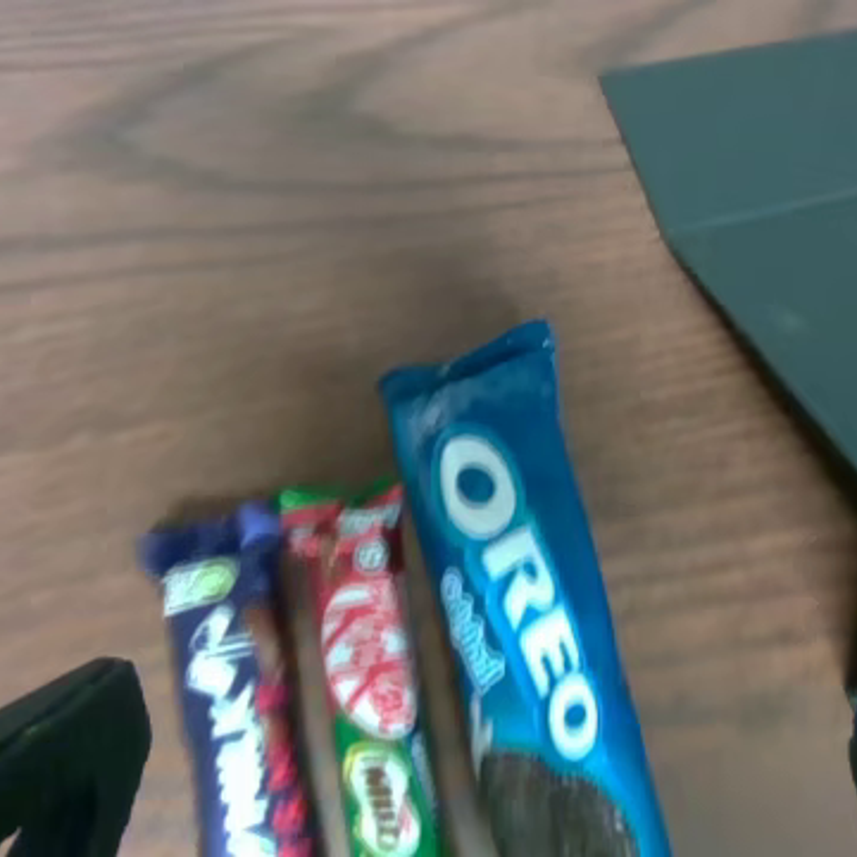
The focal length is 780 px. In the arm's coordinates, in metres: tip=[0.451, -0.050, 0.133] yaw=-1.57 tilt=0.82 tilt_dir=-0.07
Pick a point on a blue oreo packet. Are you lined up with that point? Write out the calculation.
Blue oreo packet: at (474, 415)
Going straight down, the gripper lands at: (451, 715)
Gap right in the image ≈ 0.003 m
Gap up in the image ≈ 0.080 m
Image right, in the arm's axes = (cos(yaw), sin(yaw)) = (cos(-1.57), sin(-1.57)) = (0.001, -1.000)
Image up, in the arm's axes = (-sin(yaw), cos(yaw)) = (1.000, 0.001)
Move = gap right * image right + gap up * image up = 0.003 * (0.001, -1.000) + 0.080 * (1.000, 0.001) = (0.080, -0.003) m
Target = tip + move = (0.451, -0.050) + (0.080, -0.003) = (0.531, -0.053) m
Distance to move = sqrt(0.080^2 + (-0.003)^2) = 0.080 m
Lined up (within 0.02 m)? 0.080 >= 0.02, so no
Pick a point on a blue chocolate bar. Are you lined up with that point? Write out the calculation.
Blue chocolate bar: at (210, 560)
Going straight down, the gripper lands at: (451, 715)
Gap right in the image ≈ -0.069 m
Gap up in the image ≈ 0.040 m
Image right, in the arm's axes = (cos(yaw), sin(yaw)) = (cos(-1.57), sin(-1.57)) = (0.001, -1.000)
Image up, in the arm's axes = (-sin(yaw), cos(yaw)) = (1.000, 0.001)
Move = gap right * image right + gap up * image up = -0.069 * (0.001, -1.000) + 0.040 * (1.000, 0.001) = (0.040, 0.069) m
Target = tip + move = (0.451, -0.050) + (0.040, 0.069) = (0.491, 0.019) m
Distance to move = sqrt(0.040^2 + 0.069^2) = 0.080 m
Lined up (within 0.02 m)? 0.080 >= 0.02, so no
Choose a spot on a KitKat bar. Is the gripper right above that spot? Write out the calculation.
KitKat bar: at (341, 527)
Going straight down, the gripper lands at: (451, 715)
Gap right in the image ≈ -0.034 m
Gap up in the image ≈ 0.051 m
Image right, in the arm's axes = (cos(yaw), sin(yaw)) = (cos(-1.57), sin(-1.57)) = (0.001, -1.000)
Image up, in the arm's axes = (-sin(yaw), cos(yaw)) = (1.000, 0.001)
Move = gap right * image right + gap up * image up = -0.034 * (0.001, -1.000) + 0.051 * (1.000, 0.001) = (0.051, 0.034) m
Target = tip + move = (0.451, -0.050) + (0.051, 0.034) = (0.502, -0.016) m
Distance to move = sqrt(0.051^2 + 0.034^2) = 0.061 m
Lined up (within 0.02 m)? 0.061 >= 0.02, so no
